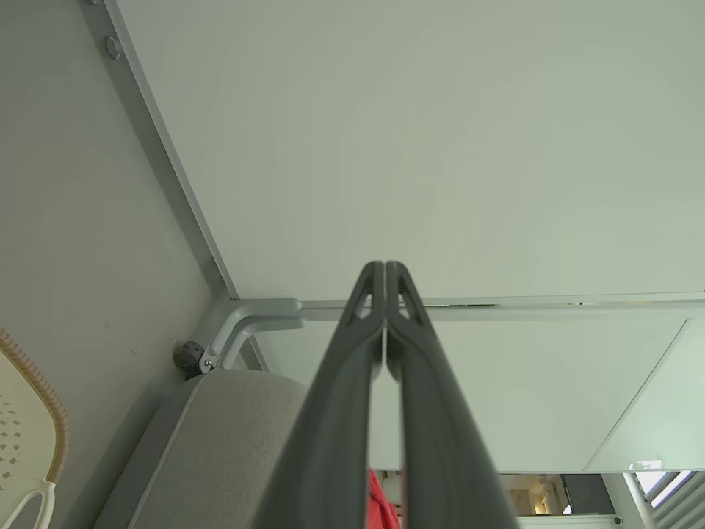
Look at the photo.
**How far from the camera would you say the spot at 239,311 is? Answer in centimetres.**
Maybe 88.7 centimetres.

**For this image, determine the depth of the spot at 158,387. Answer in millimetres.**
Depth: 726 millimetres.

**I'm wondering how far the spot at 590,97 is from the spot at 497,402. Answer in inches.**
Approximately 35.0 inches.

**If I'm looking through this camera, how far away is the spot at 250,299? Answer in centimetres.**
The camera is 90.3 centimetres from the spot at 250,299.

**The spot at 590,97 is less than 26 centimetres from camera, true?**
No.

